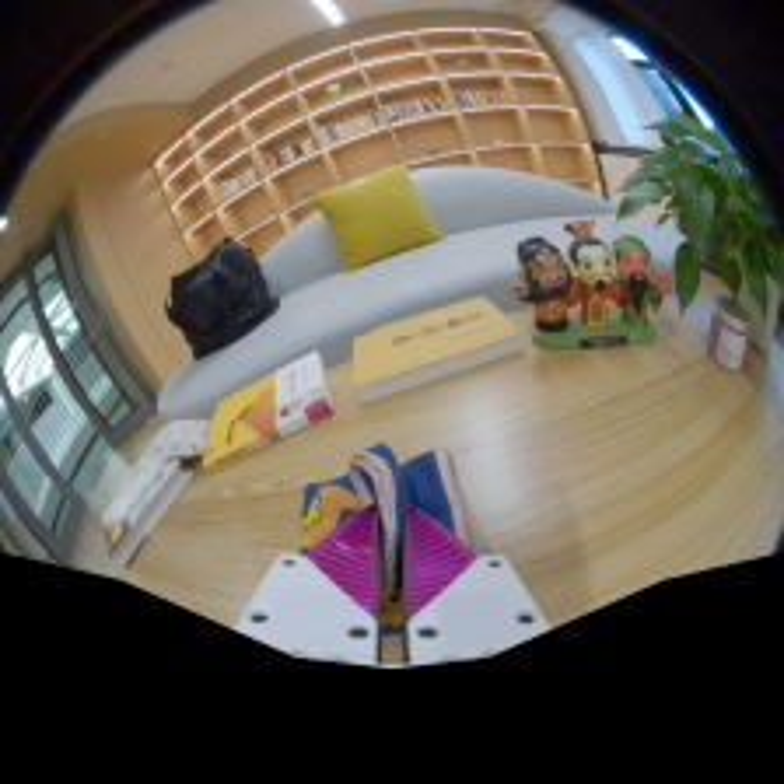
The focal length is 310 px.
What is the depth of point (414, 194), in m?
1.02
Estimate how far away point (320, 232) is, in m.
1.12
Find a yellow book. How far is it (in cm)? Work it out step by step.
Location: (453, 337)
Edges: (353, 371), (509, 319)
Size in pixels = sqrt((509 - 353)^2 + (371 - 319)^2) = 164 px
Real size ≈ 20.5 cm
Depth = focal length * real size / size in pixels = 310 * 20.5 / 164 = 38.8 cm
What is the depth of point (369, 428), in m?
0.33
